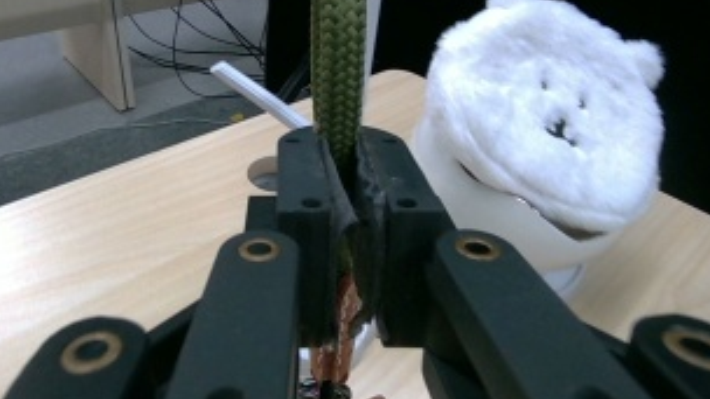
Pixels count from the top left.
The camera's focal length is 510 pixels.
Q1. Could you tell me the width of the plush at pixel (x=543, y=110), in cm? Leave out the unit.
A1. 14.3

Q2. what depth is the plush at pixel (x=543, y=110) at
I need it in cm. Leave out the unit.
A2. 27.9

